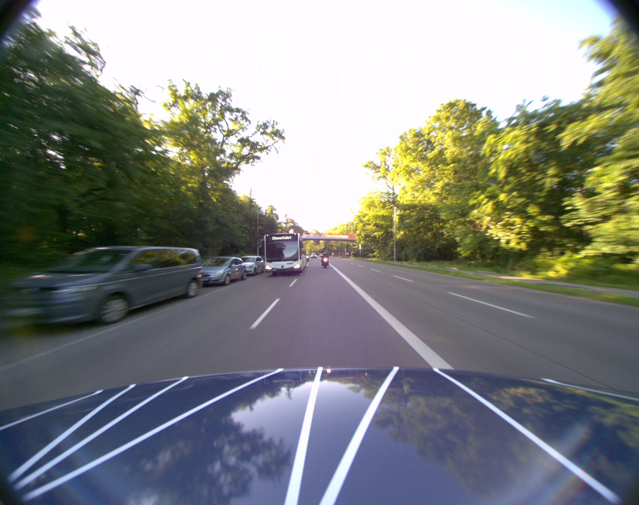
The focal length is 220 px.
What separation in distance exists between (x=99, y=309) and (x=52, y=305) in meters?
0.70

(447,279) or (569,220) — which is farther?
(569,220)

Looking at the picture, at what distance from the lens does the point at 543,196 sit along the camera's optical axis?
14959mm

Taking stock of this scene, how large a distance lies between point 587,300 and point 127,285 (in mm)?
12717

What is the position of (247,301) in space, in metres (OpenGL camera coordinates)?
(-2.68, -1.69, -8.24)

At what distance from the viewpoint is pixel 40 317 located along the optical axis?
436 centimetres

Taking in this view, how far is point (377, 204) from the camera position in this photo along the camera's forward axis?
42360 mm

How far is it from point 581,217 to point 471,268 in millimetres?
7629

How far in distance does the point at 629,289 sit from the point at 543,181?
25.8 feet

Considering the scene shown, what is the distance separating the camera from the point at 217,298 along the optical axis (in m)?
8.89

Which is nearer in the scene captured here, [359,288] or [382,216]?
[359,288]

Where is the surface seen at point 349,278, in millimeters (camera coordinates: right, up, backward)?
(1750, -1446, -13761)

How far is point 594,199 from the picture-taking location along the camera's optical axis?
1138cm

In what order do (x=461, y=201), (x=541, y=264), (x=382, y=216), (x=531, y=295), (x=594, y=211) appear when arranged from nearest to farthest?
1. (x=531, y=295)
2. (x=594, y=211)
3. (x=541, y=264)
4. (x=461, y=201)
5. (x=382, y=216)

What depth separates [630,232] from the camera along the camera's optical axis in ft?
32.5

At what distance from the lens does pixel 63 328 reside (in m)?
4.47

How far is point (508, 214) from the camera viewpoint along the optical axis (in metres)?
14.2

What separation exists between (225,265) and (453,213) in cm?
1840

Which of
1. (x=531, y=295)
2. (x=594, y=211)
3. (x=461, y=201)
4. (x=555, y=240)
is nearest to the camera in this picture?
(x=531, y=295)

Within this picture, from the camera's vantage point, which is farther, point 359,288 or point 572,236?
point 572,236

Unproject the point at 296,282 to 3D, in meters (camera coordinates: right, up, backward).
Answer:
(-1.40, -1.58, -13.06)

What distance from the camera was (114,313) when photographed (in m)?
5.35

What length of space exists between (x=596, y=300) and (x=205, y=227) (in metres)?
19.5
